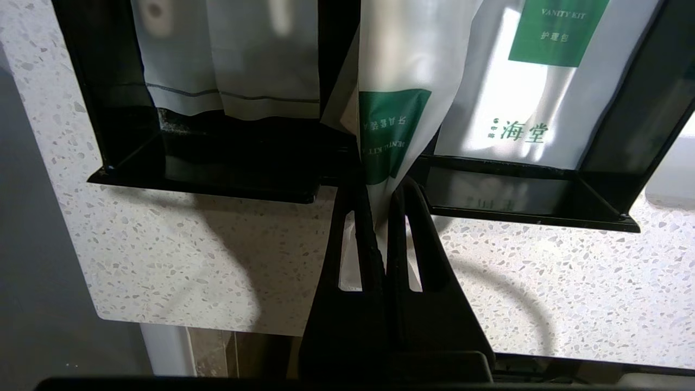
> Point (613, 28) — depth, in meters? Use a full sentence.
In this image, the depth of point (613, 28) is roughly 0.129 meters.
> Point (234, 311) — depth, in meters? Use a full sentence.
In this image, the depth of point (234, 311) is roughly 0.238 meters.
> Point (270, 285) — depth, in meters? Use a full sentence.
In this image, the depth of point (270, 285) is roughly 0.226 meters.
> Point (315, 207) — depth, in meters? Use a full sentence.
In this image, the depth of point (315, 207) is roughly 0.195 meters.
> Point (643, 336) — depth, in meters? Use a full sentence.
In this image, the depth of point (643, 336) is roughly 0.243 meters.
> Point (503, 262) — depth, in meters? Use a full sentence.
In this image, the depth of point (503, 262) is roughly 0.212 meters.
